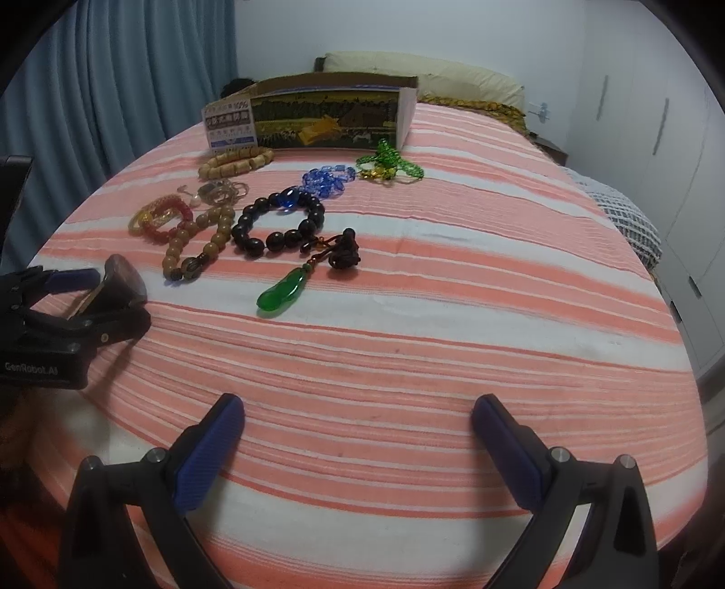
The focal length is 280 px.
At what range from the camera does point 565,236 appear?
198 mm

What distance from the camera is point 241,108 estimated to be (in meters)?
0.26

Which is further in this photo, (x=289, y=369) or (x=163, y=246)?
(x=163, y=246)

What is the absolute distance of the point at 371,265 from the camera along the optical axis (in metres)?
0.17

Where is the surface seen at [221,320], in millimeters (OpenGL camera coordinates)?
(-74, -4, -140)

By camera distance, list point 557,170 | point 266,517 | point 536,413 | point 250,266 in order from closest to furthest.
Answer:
point 266,517, point 536,413, point 250,266, point 557,170

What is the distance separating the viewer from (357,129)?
0.912 feet

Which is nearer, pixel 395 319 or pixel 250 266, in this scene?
pixel 395 319

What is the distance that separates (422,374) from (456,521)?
0.220 ft

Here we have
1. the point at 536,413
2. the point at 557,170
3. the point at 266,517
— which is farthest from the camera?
the point at 557,170

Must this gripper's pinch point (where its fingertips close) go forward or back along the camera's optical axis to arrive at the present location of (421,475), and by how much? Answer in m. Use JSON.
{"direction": "back", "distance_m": 0.037}

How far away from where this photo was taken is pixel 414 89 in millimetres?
244

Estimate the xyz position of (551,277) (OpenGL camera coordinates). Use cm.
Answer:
(14.0, 2.6, -16.3)

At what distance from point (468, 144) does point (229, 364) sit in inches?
16.83

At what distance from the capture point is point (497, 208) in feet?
0.71

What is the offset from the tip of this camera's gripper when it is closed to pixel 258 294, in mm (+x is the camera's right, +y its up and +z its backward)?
(-57, 47, -22)

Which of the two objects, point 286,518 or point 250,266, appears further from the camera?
point 250,266

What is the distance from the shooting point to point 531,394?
4.38 inches

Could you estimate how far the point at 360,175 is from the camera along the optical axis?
25.0 centimetres

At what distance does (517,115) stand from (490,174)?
7.158 feet

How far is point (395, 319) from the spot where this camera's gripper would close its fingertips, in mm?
40

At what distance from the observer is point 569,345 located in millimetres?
127

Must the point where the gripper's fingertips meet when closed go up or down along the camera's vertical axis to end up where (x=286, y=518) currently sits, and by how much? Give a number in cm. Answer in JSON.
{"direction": "down", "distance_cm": 4.0}

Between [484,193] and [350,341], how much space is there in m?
0.21

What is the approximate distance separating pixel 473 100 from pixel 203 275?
7.909ft

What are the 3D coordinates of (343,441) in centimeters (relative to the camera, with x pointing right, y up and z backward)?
(-0.5, -5.1, -10.2)

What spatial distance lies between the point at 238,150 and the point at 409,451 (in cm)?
37.7
